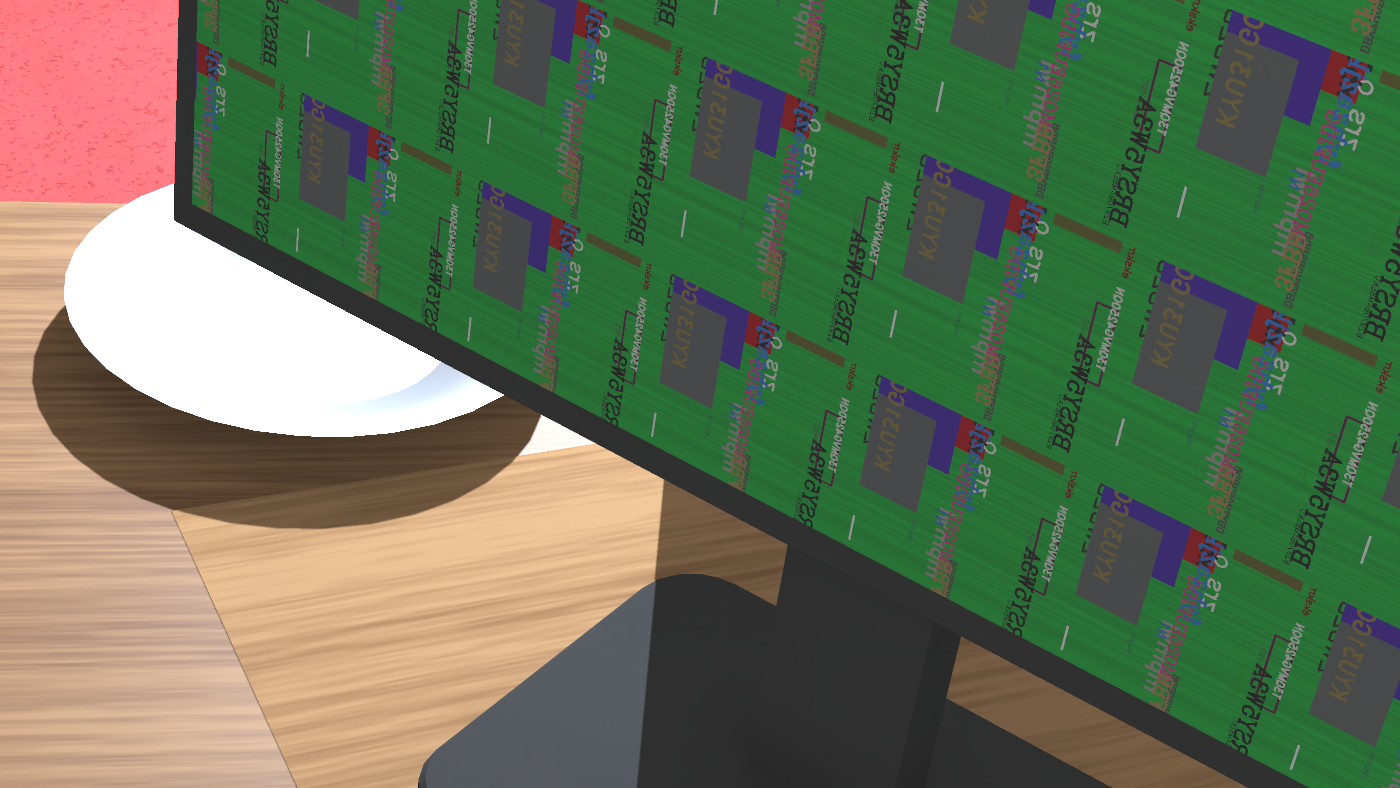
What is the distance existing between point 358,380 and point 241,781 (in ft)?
0.760

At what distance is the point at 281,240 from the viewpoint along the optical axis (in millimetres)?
935

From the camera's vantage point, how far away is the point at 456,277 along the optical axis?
0.893m

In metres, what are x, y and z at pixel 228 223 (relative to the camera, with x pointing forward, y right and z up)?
(0.948, -0.164, 0.059)

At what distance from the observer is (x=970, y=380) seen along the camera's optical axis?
2.582ft

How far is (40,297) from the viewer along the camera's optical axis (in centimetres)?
111.4

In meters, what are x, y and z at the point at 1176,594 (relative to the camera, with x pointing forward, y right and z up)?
(0.776, 0.136, -0.057)

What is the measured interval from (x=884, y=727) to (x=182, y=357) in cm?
35.7

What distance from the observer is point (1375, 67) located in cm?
67.3

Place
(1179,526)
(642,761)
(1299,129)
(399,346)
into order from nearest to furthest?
(1299,129)
(1179,526)
(642,761)
(399,346)

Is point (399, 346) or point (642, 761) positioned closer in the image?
point (642, 761)

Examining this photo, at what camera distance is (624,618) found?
3.209 feet

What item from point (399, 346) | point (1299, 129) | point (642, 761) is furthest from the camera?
point (399, 346)

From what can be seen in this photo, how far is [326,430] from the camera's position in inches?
40.66

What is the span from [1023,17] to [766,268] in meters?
0.127

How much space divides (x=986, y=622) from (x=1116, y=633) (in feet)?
0.147

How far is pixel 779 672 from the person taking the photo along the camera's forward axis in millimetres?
896

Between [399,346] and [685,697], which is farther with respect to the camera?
[399,346]

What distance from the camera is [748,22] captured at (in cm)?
78.0

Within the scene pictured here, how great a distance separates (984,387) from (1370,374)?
0.120m

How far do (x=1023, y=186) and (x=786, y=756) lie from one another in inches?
9.79

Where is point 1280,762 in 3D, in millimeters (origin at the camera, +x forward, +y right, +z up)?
(779, 166, -106)

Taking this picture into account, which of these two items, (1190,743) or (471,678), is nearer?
(1190,743)
